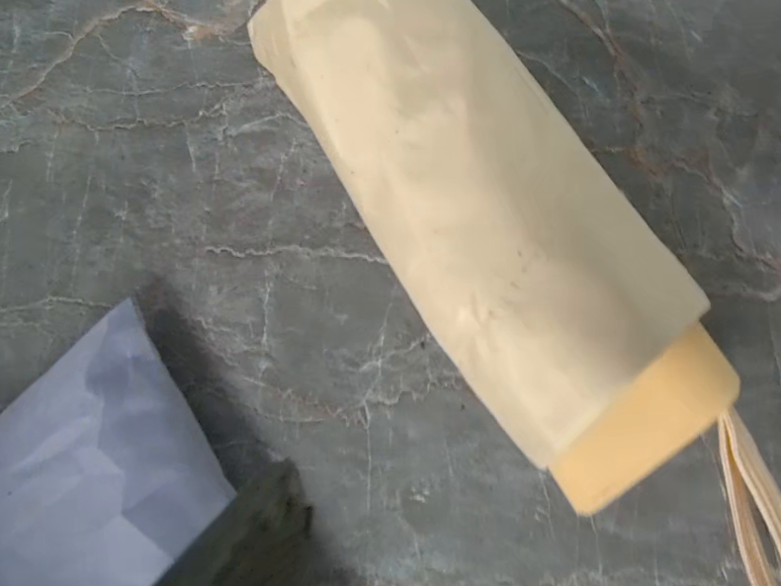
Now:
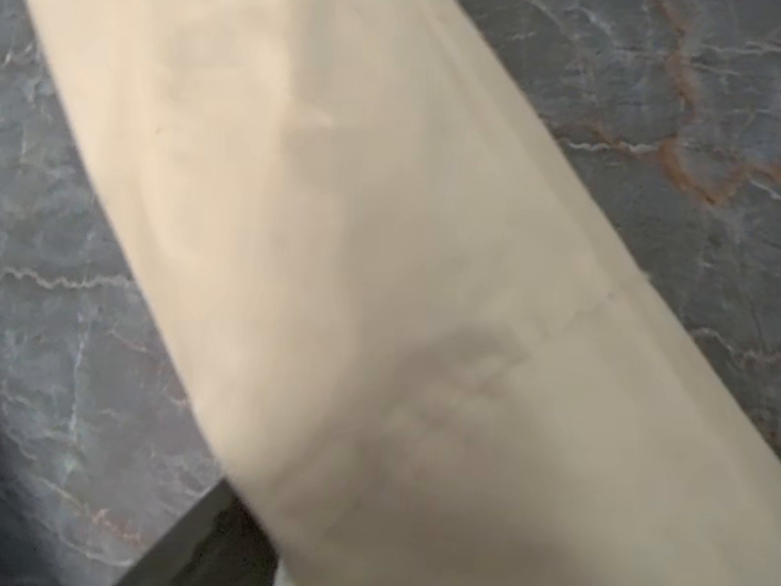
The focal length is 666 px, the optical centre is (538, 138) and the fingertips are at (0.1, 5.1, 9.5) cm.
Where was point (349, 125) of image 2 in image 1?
[499, 125]
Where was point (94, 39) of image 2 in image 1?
[351, 89]
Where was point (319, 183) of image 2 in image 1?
[486, 149]
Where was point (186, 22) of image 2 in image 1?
[408, 80]
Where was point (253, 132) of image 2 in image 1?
[452, 131]
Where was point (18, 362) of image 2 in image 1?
[220, 305]
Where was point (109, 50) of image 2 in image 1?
[361, 95]
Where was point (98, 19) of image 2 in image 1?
[354, 80]
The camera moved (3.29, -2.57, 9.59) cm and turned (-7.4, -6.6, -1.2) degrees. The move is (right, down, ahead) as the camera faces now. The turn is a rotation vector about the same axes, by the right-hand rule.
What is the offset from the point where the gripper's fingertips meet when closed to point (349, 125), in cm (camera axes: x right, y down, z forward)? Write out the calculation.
Match in image 1: (499, 125)
Lens distortion: small
With the camera's turn undone = (499, 125) rotated by (7.4, 6.6, 1.2) degrees = (577, 38)
Disparity in x = 577 − 349 = 228 px
Pixels from centre = 577 − 538 = 39 px
Depth = (focal length × move right − pixels from centre × move ahead) / disparity = (666 × 3.29 − 39 × 9.59) / 228 = (2191.14 − 374.01) / 228 = 1817.13 / 228 = 8.0 cm
Right of the camera = (x − centre x) × depth / focal length = (349 − 538) × 8.0 / 666 = -2.3 cm
Down from the camera = (y − centre y) × depth / focal length = (125 − 138) × 8.0 / 666 = -0.2 cm
From the fingertips = (right, down, depth) − fingertips = (-2.3, -0.2, 8.0) − (0.1, 5.1, 9.5) = (-2.4, -5.3, -1.5) cm
Between the fingers? no
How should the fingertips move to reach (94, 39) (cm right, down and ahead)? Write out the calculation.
Match in image 1: (351, 89)
Lens distortion: small
With the camera's turn undone = (351, 89) rotated by (7.4, 6.6, 1.2) degrees = (431, 0)
Disparity in x = 431 − 94 = 337 px
Pixels from centre = 431 − 538 = -107 px
Depth = (focal length × move right − pixels from centre × move ahead) / disparity = (666 × 3.29 − (-107) × 9.59) / 337 = (2191.14 − (-1026.13)) / 337 = 3217.27 / 337 = 9.5 cm
Right of the camera = (x − centre x) × depth / focal length = (94 − 538) × 9.5 / 666 = -6.3 cm
Down from the camera = (y − centre y) × depth / focal length = (39 − 138) × 9.5 / 666 = -1.4 cm
From the fingertips = (right, down, depth) − fingertips = (-6.3, -1.4, 9.5) − (0.1, 5.1, 9.5) = (-6.4, -6.5, 0.0) cm
Between the fingers? no
